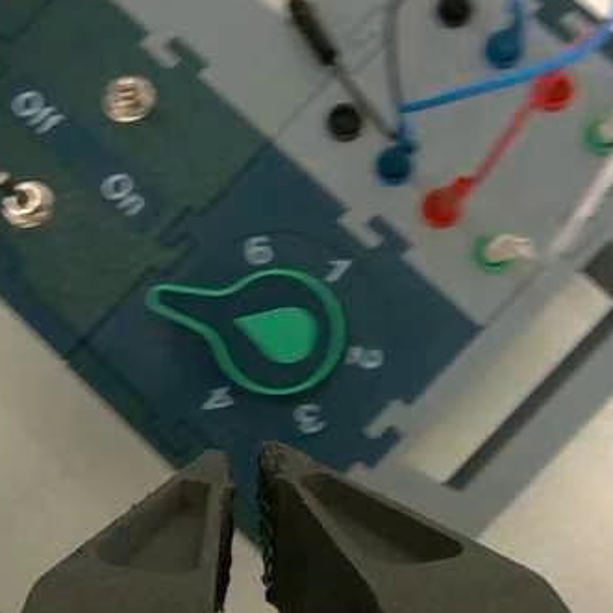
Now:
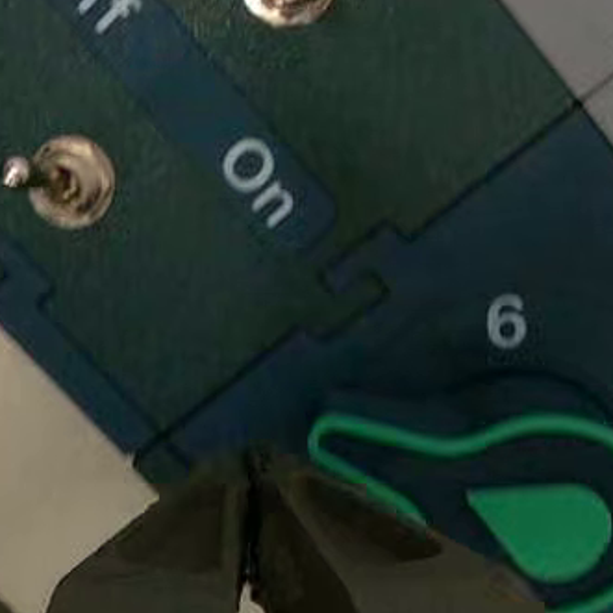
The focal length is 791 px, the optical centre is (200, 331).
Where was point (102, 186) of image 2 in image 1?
[45, 203]
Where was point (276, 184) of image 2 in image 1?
[135, 193]
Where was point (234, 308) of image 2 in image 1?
[116, 261]
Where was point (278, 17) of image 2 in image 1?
[124, 118]
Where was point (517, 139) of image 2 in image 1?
[246, 160]
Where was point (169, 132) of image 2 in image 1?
[78, 175]
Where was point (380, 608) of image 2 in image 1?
on the gripper
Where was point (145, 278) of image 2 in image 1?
[69, 250]
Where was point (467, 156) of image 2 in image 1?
[224, 170]
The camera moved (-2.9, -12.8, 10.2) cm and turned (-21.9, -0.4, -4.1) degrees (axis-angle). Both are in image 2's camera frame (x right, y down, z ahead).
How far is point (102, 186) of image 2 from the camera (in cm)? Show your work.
In image 1: (45, 203)
Lens distortion: small
Corrected for the turn = (45, 203) rotated by (21.9, 0.4, 4.1) degrees = (50, -159)
Disparity in y = -159 - 186 = -345 px
Pixels from centre = -159 - 331 = -490 px
Depth = (focal length * move down - pixels from centre * move ahead) / disparity = (791 * (-12.8) - (-490) * 10.2) / (-345) = (-10124.8 - (-4998)) / (-345) = -5126.8 / (-345) = 14.9 cm
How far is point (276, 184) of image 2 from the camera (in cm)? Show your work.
In image 1: (135, 193)
Lens distortion: small
Corrected for the turn = (135, 193) rotated by (21.9, 0.4, 4.1) degrees = (154, -164)
Disparity in y = -164 - 184 = -348 px
Pixels from centre = -164 - 331 = -495 px
Depth = (focal length * move down - pixels from centre * move ahead) / disparity = (791 * (-12.8) - (-495) * 10.2) / (-348) = (-10124.8 - (-5049)) / (-348) = -5075.8 / (-348) = 14.6 cm
